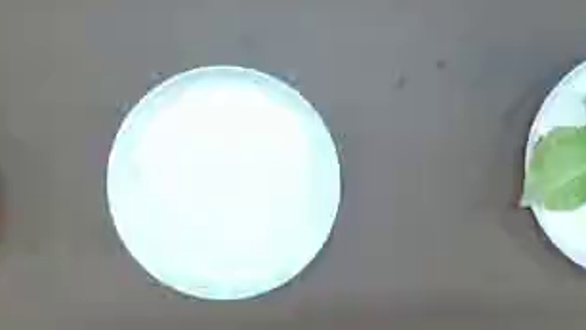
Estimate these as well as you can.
Prompt: What's the actual width across the white plate seen at [224, 166]?
Response: The width across the white plate seen at [224, 166] works out to 183 millimeters.

Prompt: What is the distance between the camera and the white plate seen at [224, 166]?
Response: The white plate seen at [224, 166] has a depth from the camera of 597 millimeters.

